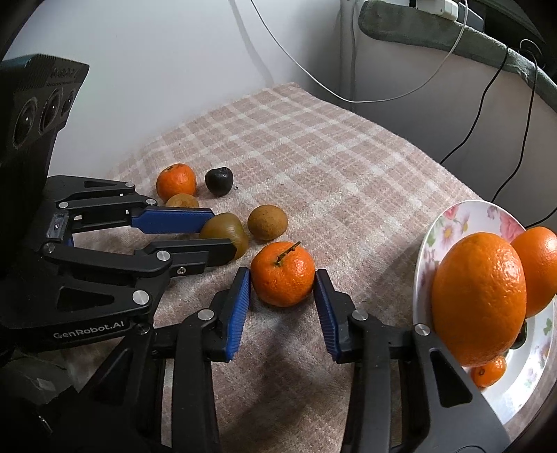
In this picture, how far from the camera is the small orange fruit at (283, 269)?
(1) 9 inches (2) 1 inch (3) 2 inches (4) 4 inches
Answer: (4) 4 inches
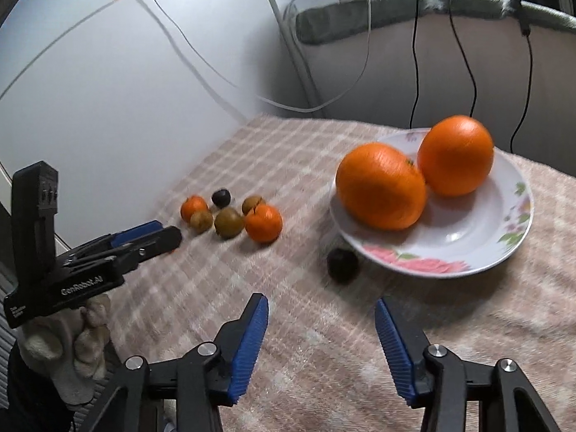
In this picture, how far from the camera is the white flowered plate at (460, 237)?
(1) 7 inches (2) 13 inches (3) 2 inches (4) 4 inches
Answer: (1) 7 inches
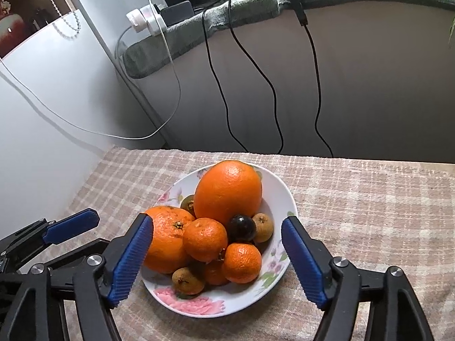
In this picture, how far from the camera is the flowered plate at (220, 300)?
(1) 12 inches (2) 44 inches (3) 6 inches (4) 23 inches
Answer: (3) 6 inches
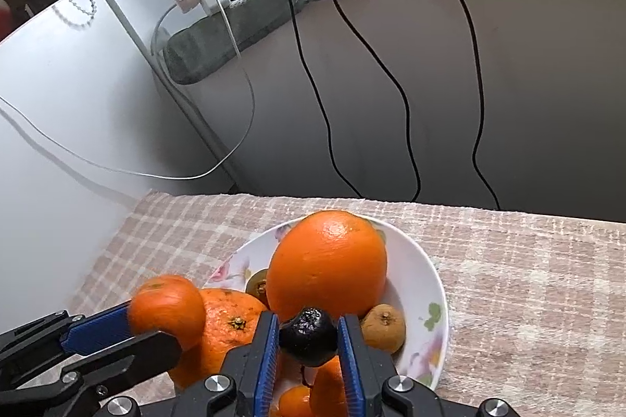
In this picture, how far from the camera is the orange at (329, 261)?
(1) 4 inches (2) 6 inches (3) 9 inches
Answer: (2) 6 inches
